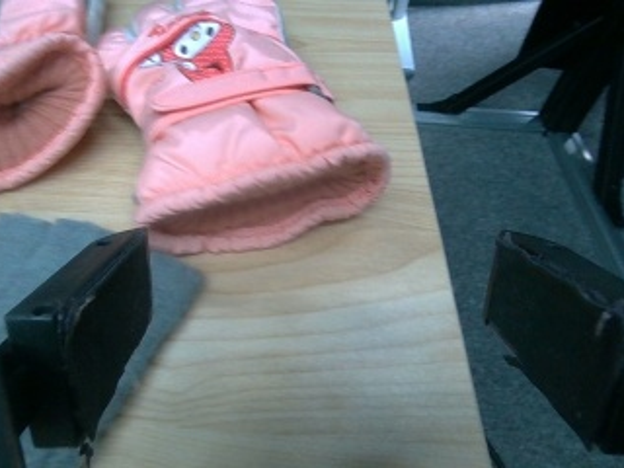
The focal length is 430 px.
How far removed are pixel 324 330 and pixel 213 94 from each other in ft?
0.34

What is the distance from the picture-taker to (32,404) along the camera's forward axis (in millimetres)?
61

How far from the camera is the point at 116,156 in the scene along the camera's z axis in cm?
20.7

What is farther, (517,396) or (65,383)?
(517,396)

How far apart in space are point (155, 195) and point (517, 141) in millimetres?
1261

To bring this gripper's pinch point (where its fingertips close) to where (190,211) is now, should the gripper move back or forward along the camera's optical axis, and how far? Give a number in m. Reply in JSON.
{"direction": "forward", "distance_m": 0.031}

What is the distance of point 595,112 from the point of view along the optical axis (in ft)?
4.14

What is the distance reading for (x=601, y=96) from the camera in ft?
3.95

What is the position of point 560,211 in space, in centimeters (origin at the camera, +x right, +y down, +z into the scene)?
(59.0, -5.4, 106.1)

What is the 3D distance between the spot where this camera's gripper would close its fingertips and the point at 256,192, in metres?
0.04

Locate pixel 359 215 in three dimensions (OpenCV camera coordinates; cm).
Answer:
(2.1, -0.8, 19.4)

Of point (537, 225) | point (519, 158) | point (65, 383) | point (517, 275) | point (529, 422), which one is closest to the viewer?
point (65, 383)

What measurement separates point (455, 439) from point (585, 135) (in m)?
1.36

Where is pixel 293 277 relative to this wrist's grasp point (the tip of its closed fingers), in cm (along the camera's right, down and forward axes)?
(-0.7, 1.1, 5.8)

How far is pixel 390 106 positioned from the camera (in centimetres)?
24.8

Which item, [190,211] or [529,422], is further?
[529,422]

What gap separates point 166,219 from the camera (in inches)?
5.68

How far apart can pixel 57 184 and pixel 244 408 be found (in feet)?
0.46

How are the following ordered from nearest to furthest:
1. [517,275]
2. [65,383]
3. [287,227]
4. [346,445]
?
1. [65,383]
2. [517,275]
3. [346,445]
4. [287,227]

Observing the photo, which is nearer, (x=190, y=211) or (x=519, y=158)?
(x=190, y=211)

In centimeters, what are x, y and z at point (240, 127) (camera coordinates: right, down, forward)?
(-2.7, -3.9, 15.5)

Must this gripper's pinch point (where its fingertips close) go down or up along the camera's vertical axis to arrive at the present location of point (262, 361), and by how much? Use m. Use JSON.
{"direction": "down", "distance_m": 0.039}

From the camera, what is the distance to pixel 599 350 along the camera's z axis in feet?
0.22

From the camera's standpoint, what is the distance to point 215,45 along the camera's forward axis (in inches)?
7.72

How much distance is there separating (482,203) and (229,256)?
0.99 meters

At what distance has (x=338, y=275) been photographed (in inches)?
6.82

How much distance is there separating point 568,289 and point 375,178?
0.11 metres
